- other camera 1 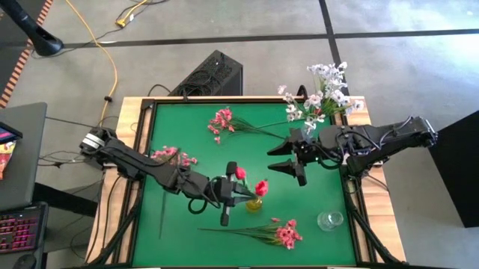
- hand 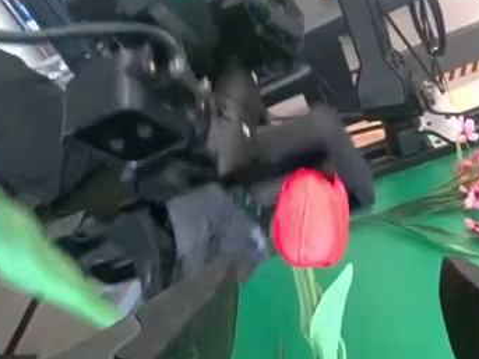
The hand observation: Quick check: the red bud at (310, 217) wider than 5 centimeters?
nope
